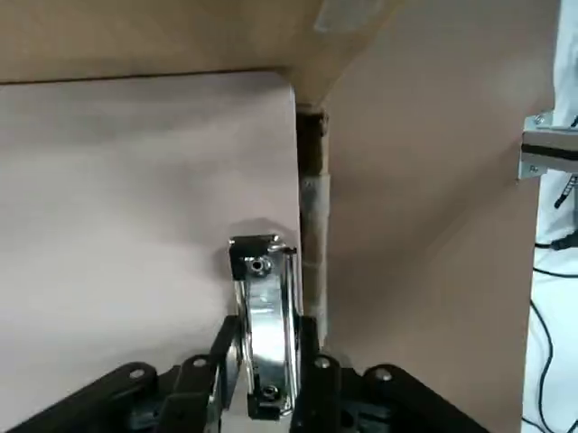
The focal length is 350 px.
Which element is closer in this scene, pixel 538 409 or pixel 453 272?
pixel 453 272

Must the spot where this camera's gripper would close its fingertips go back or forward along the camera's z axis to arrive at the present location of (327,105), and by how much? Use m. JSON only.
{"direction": "forward", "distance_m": 0.208}

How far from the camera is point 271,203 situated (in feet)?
0.506

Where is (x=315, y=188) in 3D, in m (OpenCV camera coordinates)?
(0.013, -0.017, 0.182)

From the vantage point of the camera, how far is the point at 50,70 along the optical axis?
0.426 ft

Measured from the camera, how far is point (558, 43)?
392 millimetres

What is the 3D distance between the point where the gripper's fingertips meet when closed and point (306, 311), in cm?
4.8

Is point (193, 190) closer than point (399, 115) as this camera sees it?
Yes

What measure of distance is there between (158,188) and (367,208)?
0.297 meters

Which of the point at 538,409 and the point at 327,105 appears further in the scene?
the point at 538,409

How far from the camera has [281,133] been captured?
148 millimetres

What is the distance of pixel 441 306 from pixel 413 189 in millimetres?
176

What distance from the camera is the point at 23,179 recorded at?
0.488ft

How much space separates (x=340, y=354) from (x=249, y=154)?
39.0 centimetres

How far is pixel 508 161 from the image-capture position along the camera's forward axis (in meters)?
0.424

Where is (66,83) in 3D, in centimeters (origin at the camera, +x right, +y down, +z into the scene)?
(-9.1, -5.6, 14.1)

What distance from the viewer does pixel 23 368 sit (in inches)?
6.87

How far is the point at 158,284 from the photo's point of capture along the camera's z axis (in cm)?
16.0

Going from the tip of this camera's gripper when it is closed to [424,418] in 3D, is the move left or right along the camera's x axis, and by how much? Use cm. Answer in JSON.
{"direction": "right", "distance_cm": 4.0}

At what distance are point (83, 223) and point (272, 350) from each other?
101 millimetres

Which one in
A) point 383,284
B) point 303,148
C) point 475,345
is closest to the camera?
point 303,148

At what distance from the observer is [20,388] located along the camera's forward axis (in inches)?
6.94

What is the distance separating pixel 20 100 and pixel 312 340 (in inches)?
5.91

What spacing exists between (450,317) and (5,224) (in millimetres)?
499

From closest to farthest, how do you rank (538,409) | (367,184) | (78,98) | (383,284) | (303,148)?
(78,98) → (303,148) → (367,184) → (383,284) → (538,409)

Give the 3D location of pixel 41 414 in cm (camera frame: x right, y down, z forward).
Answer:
(-6.2, 4.8, 8.6)

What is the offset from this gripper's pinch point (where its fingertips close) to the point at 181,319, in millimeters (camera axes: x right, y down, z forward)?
(-42, -5, 5)
